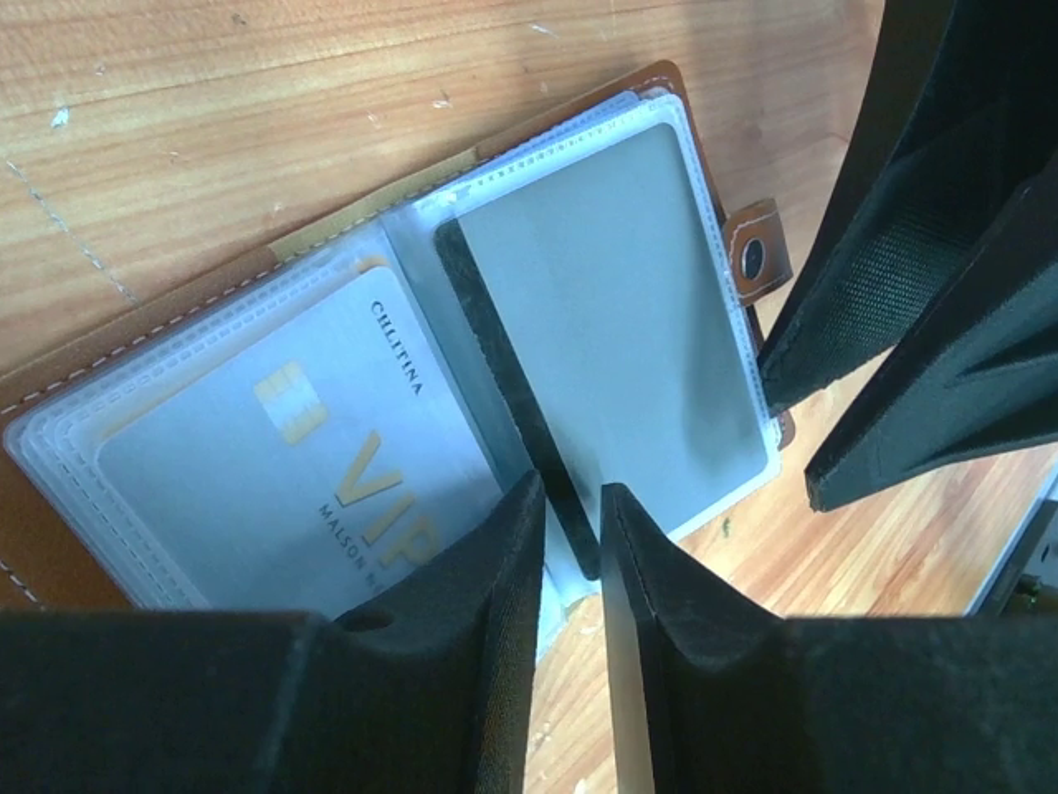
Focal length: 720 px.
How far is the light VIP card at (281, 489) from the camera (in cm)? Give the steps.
Physical size ≈ 5.3 cm
Edges: (172, 560), (447, 383)
Size in pixels = sqrt((447 - 172)^2 + (560 - 383)^2) = 327 px
Distance = focal length * physical size / size in pixels = 720 * 5.3 / 327 = 11.7 cm
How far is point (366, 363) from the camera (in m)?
0.121
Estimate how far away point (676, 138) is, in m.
0.143
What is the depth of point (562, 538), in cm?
15.7
